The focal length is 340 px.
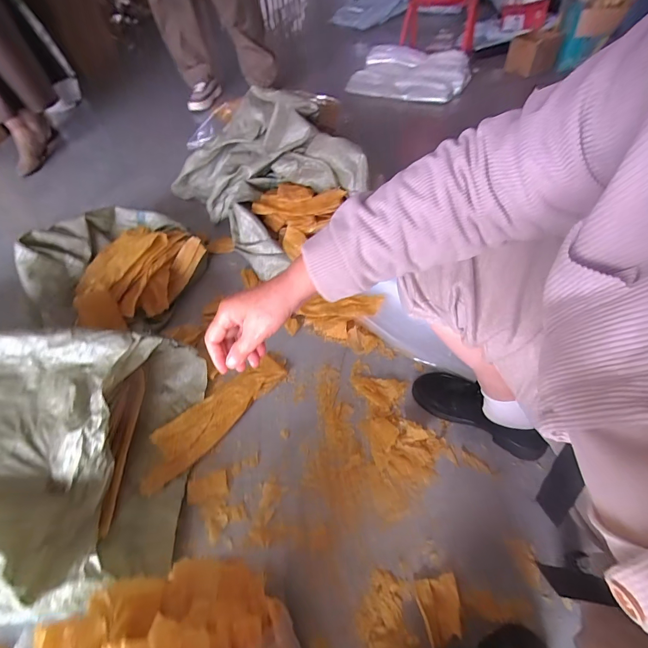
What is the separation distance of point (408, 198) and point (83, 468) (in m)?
0.66

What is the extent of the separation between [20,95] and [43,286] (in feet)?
4.17

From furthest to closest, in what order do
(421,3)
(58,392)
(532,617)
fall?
(421,3)
(58,392)
(532,617)

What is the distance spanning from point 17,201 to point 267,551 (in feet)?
6.01

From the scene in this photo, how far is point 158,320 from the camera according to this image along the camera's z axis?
896mm

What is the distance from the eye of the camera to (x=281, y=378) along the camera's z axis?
781mm

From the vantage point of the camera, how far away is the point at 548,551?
548 mm

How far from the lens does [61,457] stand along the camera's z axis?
566 mm

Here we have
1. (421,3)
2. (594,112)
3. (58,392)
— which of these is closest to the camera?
(594,112)

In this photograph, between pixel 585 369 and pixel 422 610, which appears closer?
pixel 585 369

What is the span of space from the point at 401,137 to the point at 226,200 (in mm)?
947

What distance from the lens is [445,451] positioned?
0.66m

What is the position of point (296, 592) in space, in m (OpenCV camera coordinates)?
(-0.045, 0.440, 0.564)

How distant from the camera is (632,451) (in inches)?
7.66

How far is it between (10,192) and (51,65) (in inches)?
28.07

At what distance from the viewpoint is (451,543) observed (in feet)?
1.88

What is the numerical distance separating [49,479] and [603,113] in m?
0.83

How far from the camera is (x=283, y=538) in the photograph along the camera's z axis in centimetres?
60.3

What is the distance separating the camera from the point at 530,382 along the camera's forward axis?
0.40 m

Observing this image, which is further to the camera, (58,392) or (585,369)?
(58,392)

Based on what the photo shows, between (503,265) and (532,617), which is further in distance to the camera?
(532,617)

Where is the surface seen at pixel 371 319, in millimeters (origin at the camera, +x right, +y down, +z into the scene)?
(117, -12, 837)

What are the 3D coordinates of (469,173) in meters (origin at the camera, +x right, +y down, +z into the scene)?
(0.129, -0.134, 0.306)
